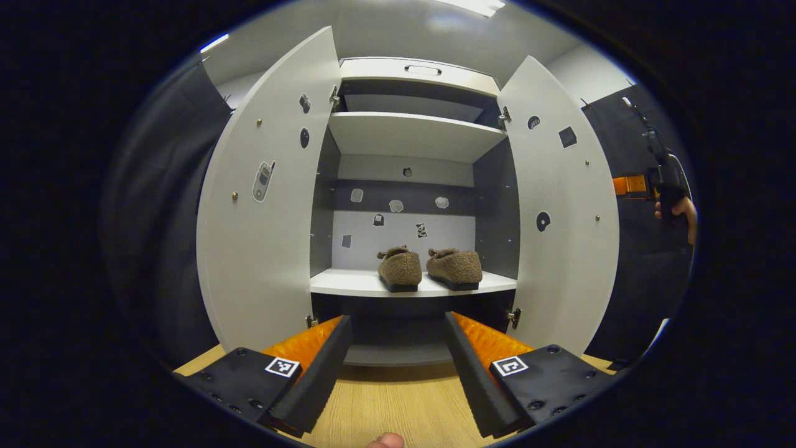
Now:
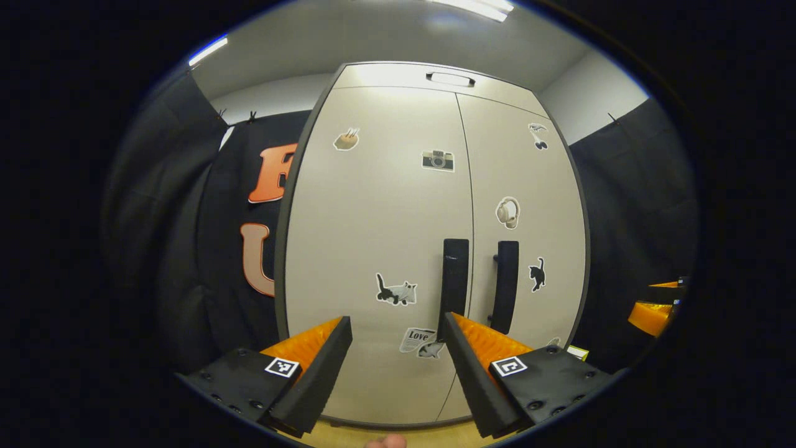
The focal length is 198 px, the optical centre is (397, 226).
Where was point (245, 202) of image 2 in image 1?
hidden
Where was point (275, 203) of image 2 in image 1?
hidden
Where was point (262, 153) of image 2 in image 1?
hidden
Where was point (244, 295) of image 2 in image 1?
hidden
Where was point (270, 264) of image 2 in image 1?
hidden
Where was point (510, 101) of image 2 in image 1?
[471, 87]
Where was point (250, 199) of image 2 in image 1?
hidden
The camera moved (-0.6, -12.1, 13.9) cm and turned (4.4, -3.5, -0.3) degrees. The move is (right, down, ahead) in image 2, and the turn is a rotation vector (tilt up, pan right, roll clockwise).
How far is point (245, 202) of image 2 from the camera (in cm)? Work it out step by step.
In image 1: hidden, so can't triangulate
Estimated depth ~ 70.1 cm
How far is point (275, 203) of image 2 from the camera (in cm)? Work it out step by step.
In image 1: hidden, so can't triangulate
Estimated depth ~ 72.7 cm
